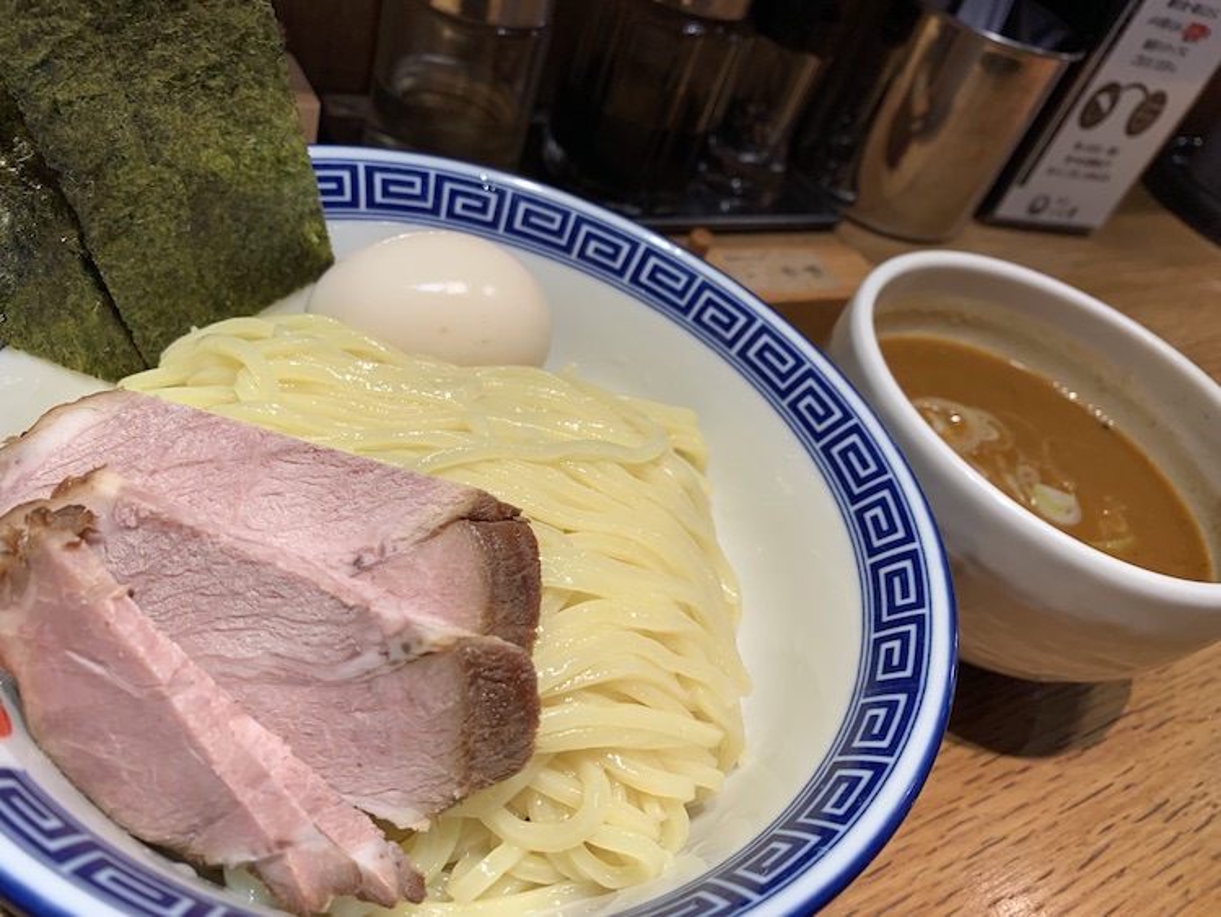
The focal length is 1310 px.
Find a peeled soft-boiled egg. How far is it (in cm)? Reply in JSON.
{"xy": [440, 298], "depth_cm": 29.9}
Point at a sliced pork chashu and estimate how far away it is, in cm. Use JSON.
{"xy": [318, 655], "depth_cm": 22.4}
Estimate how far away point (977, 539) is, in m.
0.270
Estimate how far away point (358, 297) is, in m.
0.299
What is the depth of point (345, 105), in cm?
39.9
